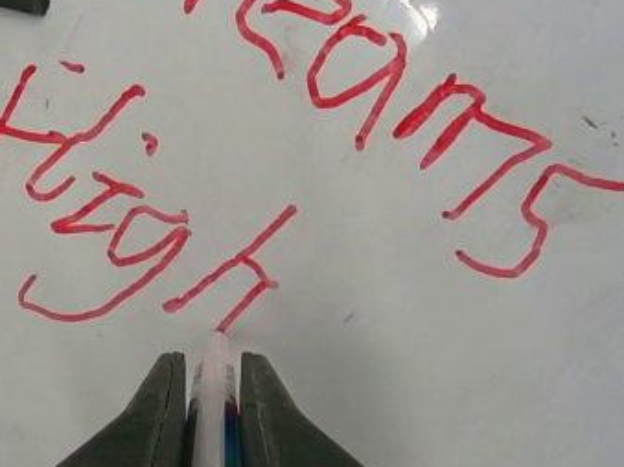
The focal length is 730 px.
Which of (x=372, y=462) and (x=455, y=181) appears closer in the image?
(x=455, y=181)

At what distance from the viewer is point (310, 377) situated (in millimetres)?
204

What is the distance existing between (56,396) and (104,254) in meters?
0.056

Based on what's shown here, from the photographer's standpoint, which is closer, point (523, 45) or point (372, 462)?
point (523, 45)

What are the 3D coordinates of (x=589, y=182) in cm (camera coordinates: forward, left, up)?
(17.6, -6.4, 1.1)

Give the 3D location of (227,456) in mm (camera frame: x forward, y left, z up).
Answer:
(108, 13, -34)

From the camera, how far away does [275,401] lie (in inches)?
4.60

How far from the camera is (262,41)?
0.180 m

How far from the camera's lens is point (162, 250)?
0.200m

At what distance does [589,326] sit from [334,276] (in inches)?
2.51

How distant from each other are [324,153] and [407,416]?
0.250ft

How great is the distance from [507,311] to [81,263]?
0.118m

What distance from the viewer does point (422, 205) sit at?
7.26 inches

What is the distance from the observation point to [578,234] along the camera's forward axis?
0.590ft

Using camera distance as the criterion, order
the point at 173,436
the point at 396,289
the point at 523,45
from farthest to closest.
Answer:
the point at 396,289 > the point at 523,45 > the point at 173,436

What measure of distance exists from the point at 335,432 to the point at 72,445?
8.9 cm

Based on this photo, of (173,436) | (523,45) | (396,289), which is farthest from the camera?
(396,289)

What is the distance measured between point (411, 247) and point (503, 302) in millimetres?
27

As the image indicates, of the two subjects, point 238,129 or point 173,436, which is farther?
point 238,129

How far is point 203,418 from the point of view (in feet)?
0.398

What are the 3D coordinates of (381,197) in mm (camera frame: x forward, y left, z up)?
(185, -17, 9)

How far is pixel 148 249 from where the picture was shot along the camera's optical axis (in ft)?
0.660

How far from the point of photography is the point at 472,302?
0.189 m
